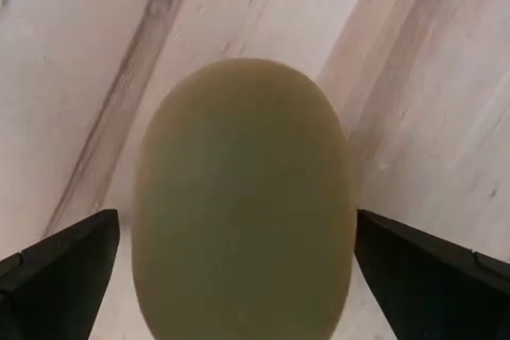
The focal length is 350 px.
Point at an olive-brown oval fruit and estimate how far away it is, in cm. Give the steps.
Position in the image: (244, 201)
Opposite edges: (134, 207), (355, 207)
Span in the image = 355 - 134 = 221 px
True span ≈ 4.9 cm
Depth = focal length × true span / span in the image = 350 × 4.9 / 221 = 7.8 cm
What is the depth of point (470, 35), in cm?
9.1
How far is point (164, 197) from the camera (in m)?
0.07
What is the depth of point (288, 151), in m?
0.07
